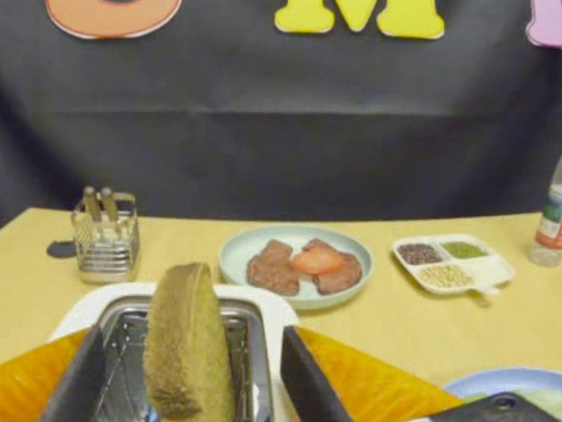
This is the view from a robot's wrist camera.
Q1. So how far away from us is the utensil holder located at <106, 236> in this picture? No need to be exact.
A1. 47cm

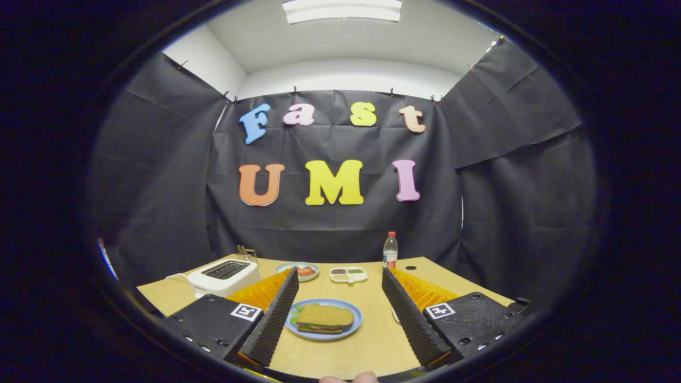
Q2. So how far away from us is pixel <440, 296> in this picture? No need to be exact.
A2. 8cm

